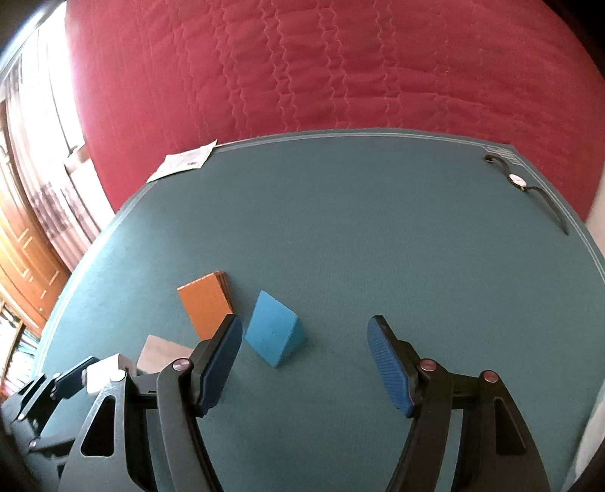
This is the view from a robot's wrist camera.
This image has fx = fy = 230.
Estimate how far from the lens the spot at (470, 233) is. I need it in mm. It's roughly 168 mm from the lens.
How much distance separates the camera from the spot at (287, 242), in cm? 19.4 cm, roughly.
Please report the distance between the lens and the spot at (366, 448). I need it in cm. The depth is 8.4 cm.
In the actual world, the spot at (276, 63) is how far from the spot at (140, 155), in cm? 43.0 cm
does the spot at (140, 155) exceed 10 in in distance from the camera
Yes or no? yes
